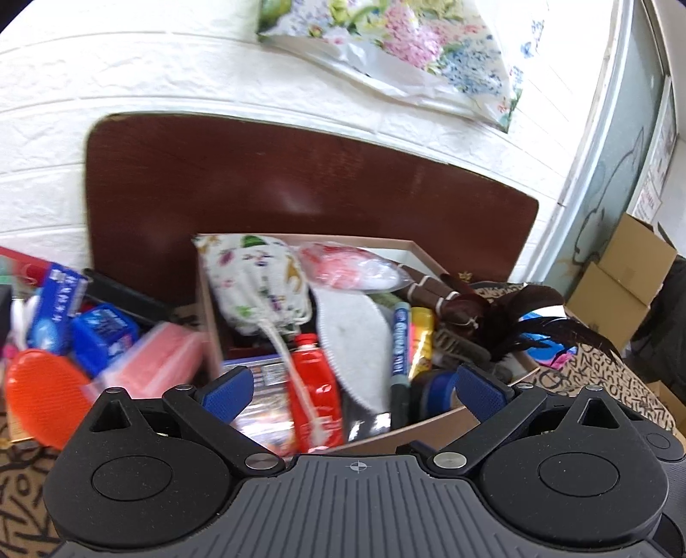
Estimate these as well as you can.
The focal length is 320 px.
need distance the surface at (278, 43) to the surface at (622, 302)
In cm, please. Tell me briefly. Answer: ~150.7 centimeters
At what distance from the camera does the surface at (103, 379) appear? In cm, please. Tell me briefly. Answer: 22.3 centimeters.
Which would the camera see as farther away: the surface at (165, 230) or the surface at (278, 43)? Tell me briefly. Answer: It would be the surface at (165, 230).
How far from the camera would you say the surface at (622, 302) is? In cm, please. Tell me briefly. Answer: It's 104.0 centimeters away.
